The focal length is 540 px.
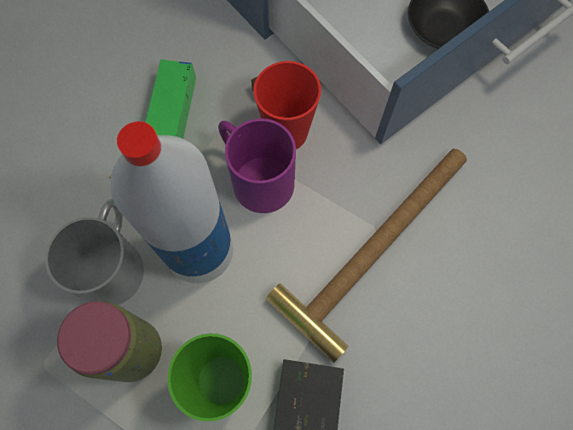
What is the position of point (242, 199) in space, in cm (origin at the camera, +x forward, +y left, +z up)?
(68.6, 5.6, 2.0)

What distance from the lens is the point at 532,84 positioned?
30.59 inches

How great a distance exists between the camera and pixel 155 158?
0.411 m

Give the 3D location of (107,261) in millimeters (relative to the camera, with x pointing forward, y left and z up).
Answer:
(685, 228, -59)

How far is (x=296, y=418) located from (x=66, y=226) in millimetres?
336

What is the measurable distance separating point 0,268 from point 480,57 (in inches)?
26.95

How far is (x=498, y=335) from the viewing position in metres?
0.663

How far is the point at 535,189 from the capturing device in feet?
2.379

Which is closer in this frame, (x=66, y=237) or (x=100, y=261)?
(x=66, y=237)

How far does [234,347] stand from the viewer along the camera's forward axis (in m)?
0.567

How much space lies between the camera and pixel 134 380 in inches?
24.41

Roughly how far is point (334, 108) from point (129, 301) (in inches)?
14.95

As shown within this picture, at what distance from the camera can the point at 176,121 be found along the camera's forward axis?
2.334ft

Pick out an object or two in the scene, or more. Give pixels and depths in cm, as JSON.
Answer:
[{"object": "jar", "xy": [108, 343], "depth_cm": 51.4}, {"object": "hammer", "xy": [361, 263], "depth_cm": 66.4}, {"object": "bowl", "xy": [443, 19], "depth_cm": 79.4}, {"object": "cup", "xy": [209, 377], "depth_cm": 64.0}]

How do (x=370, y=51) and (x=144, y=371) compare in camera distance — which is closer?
(x=144, y=371)

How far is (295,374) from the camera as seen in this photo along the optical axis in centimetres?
61.6

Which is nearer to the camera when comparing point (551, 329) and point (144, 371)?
point (144, 371)

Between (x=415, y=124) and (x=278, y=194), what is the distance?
9.22 inches
